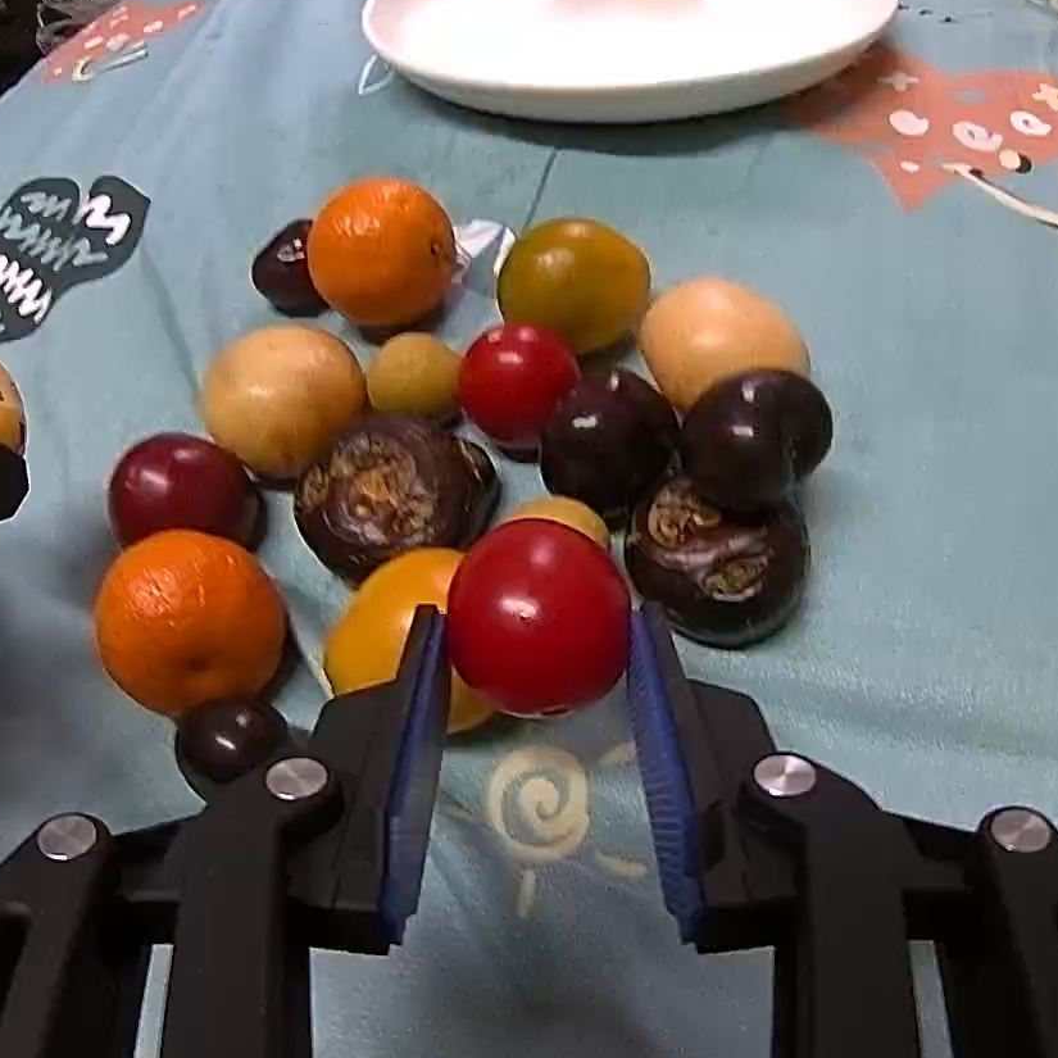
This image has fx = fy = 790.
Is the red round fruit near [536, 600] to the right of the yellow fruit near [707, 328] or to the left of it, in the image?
Left

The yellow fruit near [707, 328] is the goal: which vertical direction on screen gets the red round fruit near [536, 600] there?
Up

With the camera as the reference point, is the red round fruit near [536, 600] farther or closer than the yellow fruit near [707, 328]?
Closer

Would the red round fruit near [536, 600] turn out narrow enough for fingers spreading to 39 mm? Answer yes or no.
Yes

